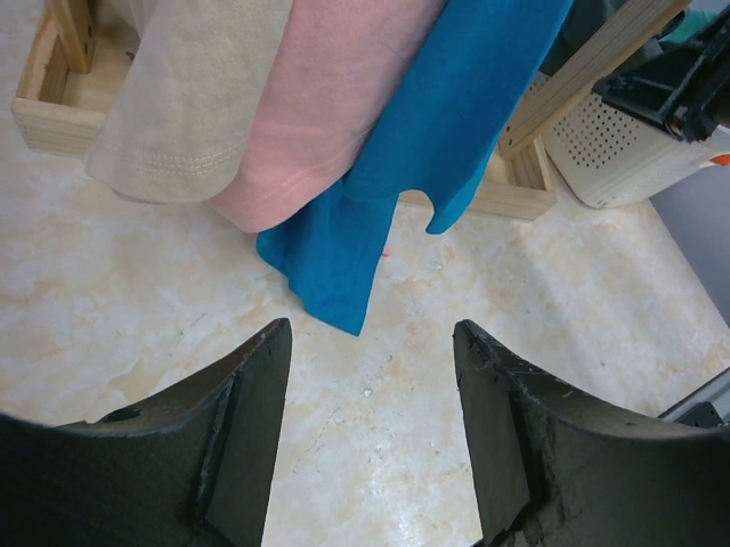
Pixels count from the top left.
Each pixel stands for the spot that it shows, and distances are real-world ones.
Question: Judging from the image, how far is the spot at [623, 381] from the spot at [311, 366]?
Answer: I get 401 millimeters.

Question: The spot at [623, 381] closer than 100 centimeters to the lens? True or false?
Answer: True

